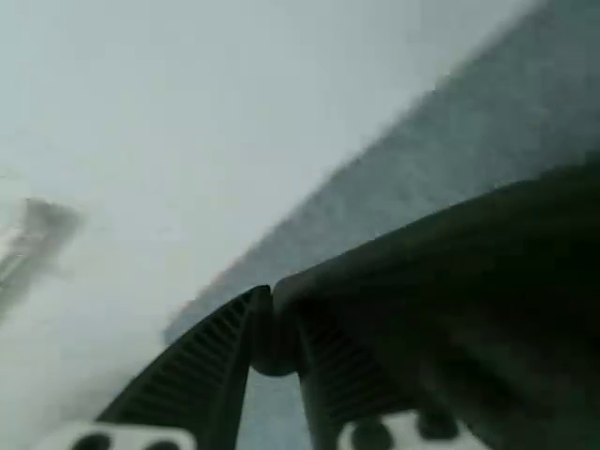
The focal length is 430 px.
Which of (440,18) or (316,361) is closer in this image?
(316,361)

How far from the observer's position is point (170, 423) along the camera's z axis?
0.080 meters

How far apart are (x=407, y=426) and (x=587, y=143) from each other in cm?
32.4

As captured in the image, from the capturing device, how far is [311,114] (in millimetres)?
468

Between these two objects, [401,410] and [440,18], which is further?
[440,18]

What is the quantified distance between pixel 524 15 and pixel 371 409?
1.308ft

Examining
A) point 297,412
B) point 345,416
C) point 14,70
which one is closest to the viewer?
point 345,416

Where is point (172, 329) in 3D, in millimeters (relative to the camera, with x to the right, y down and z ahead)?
(-192, 176, 684)

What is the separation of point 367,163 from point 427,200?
0.073 meters

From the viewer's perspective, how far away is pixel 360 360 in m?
0.099

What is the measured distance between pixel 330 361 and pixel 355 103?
378 millimetres

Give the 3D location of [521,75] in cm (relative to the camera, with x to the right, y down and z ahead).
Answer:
(18.9, -11.9, 35.3)

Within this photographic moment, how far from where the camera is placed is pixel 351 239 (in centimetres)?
41.0

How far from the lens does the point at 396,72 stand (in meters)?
0.423

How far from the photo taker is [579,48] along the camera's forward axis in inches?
13.17

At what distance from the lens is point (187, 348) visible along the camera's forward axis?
0.102m

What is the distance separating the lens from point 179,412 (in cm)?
8.3

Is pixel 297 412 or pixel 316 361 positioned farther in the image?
pixel 297 412

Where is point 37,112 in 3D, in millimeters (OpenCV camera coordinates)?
(-217, -91, 364)

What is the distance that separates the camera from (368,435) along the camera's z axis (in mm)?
74

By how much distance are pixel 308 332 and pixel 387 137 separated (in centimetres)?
33.0

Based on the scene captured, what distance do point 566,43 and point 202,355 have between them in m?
0.382

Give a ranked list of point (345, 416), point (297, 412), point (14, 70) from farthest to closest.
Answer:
point (297, 412) > point (14, 70) > point (345, 416)
